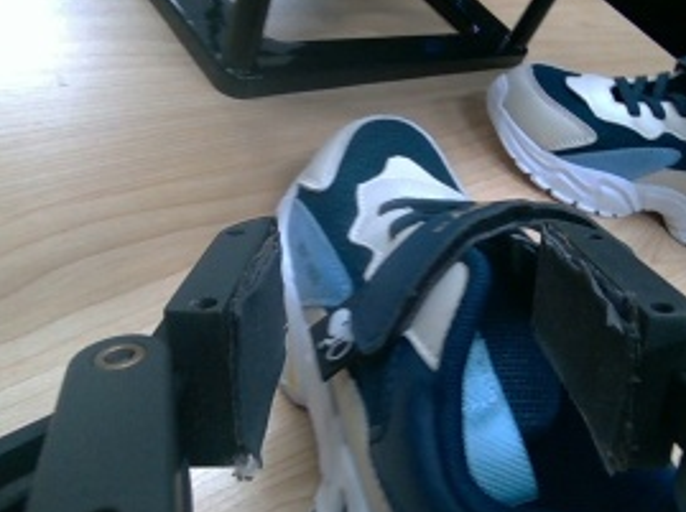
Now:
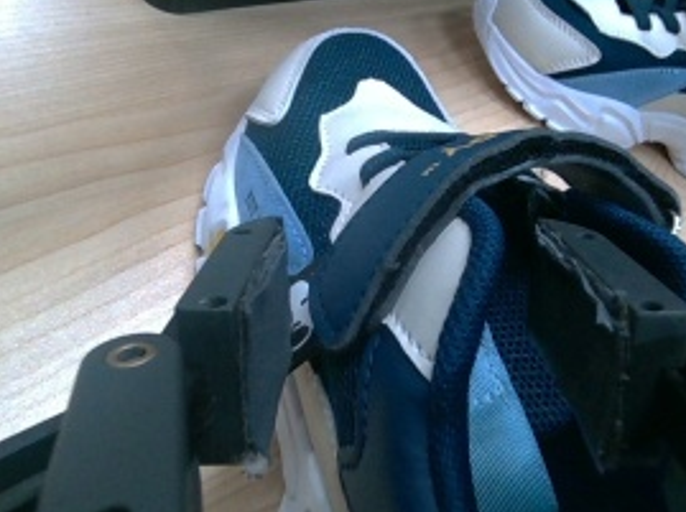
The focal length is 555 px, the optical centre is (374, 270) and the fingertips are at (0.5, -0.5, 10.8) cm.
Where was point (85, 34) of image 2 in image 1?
[169, 115]
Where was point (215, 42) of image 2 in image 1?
[272, 121]
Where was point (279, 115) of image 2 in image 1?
[326, 184]
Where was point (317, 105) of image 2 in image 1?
[356, 176]
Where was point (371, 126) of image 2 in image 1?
[398, 193]
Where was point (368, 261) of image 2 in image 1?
[393, 292]
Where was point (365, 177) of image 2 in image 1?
[393, 232]
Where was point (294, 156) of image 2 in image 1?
[337, 216]
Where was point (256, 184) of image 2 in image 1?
[306, 237]
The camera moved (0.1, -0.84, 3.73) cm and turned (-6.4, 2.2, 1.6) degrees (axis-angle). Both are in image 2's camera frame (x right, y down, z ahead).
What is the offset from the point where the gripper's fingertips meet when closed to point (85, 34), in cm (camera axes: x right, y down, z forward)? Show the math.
In image 1: (169, 115)
Lens distortion: small
Without the rotation = (169, 115) rotated by (6.4, -2.2, -1.6) degrees = (131, 49)
Disparity in x = 131 − 85 = 46 px
Pixels from centre = 131 − 374 = -243 px
Depth = (focal length × move right − pixels from centre × move ahead) / disparity = (555 × 0.1 − (-243) × 3.73) / 46 = (55.5 − (-906.39)) / 46 = 961.89 / 46 = 20.9 cm
Right of the camera ≈ -11.0 cm
Down from the camera ≈ -9.0 cm
From the fingertips = (right, down, depth) − fingertips = (-11.0, -9.0, 20.9) − (0.5, -0.5, 10.8) = (-11.5, -8.5, 10.1) cm
Is that point where the fingertips would close? no
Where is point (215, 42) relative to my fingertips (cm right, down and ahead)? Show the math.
In image 1: (272, 121)
Lens distortion: small
Without the rotation = (272, 121) rotated by (6.4, -2.2, -1.6) degrees = (240, 54)
Disparity in x = 240 − 215 = 25 px
Pixels from centre = 240 − 374 = -134 px
Depth = (focal length × move right − pixels from centre × move ahead) / disparity = (555 × 0.1 − (-134) × 3.73) / 25 = (55.5 − (-499.82)) / 25 = 555.32 / 25 = 22.2 cm
Right of the camera = (x − centre x) × depth / focal length = (215 − 374) × 22.2 / 555 = -6.4 cm
Down from the camera = (y − centre y) × depth / focal length = (42 − 270) × 22.2 / 555 = -9.1 cm
From the fingertips = (right, down, depth) − fingertips = (-6.4, -9.1, 22.2) − (0.5, -0.5, 10.8) = (-6.9, -8.6, 11.4) cm
Is that point where the fingertips would close? no
